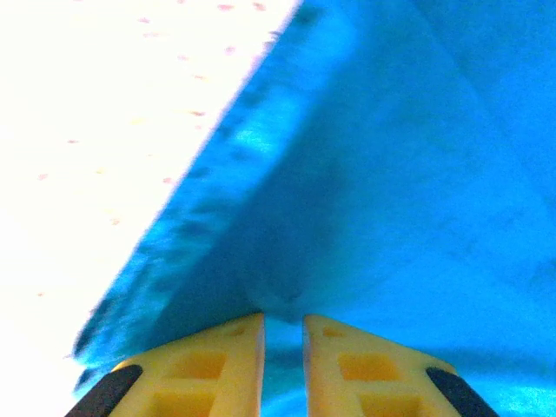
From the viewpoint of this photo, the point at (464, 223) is 103 mm away.
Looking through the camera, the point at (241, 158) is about 76 mm away.
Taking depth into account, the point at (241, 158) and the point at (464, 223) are 73 mm apart.
